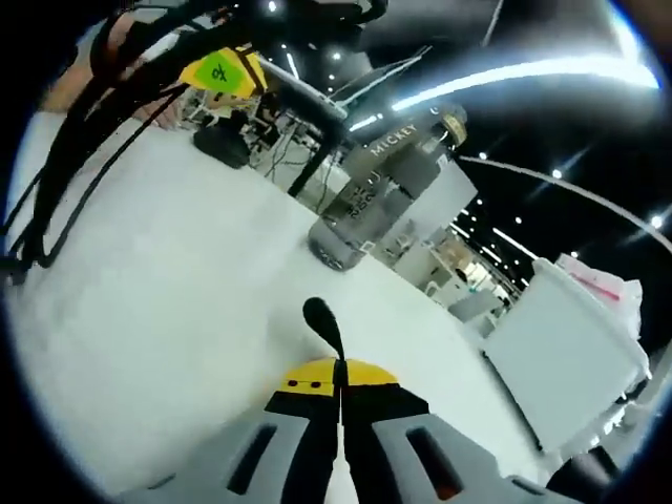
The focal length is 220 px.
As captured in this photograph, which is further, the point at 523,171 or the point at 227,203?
the point at 523,171

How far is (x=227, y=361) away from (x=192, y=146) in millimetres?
290

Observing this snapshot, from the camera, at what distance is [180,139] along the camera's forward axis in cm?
21.0

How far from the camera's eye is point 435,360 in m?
0.234

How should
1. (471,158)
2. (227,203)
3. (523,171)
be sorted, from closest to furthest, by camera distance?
(227,203) < (523,171) < (471,158)

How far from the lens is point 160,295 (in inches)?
3.03

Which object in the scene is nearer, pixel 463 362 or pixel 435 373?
pixel 435 373

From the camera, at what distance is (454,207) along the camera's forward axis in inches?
172.62

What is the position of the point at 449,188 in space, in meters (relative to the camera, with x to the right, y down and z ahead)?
(2.201, -1.375, 4.278)

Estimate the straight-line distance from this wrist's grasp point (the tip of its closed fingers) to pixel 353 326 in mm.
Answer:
58

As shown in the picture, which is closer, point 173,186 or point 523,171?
point 173,186

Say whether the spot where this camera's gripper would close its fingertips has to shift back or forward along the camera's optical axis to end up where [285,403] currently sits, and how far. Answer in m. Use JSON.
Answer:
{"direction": "back", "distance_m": 0.067}

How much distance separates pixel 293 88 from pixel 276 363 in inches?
18.65

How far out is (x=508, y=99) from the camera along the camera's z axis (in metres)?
1.732

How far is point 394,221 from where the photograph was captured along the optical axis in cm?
24.5

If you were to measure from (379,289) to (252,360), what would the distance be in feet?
0.763

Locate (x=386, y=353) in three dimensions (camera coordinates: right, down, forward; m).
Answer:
(0.035, 0.090, 0.182)

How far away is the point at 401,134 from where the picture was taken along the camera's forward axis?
0.176 metres

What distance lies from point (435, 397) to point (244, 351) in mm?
176

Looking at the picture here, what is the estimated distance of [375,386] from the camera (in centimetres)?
7.7

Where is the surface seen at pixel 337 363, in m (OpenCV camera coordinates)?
(-0.005, 0.055, 0.100)

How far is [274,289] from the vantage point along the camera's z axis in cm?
15.1

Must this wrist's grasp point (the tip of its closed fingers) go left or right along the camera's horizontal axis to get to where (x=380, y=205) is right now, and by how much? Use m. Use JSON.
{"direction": "right", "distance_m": 0.023}

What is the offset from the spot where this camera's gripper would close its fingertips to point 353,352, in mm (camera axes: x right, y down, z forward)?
(-7, 19, 26)

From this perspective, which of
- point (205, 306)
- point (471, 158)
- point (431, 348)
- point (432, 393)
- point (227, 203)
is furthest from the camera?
point (471, 158)

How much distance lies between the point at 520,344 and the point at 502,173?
4.277 m

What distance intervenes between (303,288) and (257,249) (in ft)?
0.166
